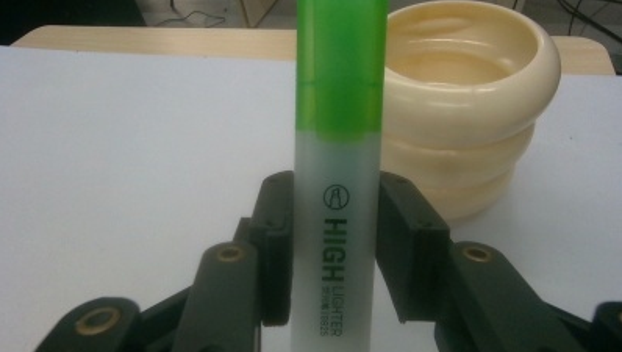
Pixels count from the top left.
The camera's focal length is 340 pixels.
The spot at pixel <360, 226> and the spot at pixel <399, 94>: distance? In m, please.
around 0.089 m
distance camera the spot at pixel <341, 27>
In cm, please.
around 7.9 cm
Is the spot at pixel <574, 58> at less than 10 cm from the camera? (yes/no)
no
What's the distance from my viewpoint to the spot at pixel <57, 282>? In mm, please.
around 225 mm
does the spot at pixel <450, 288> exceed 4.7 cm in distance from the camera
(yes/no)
yes
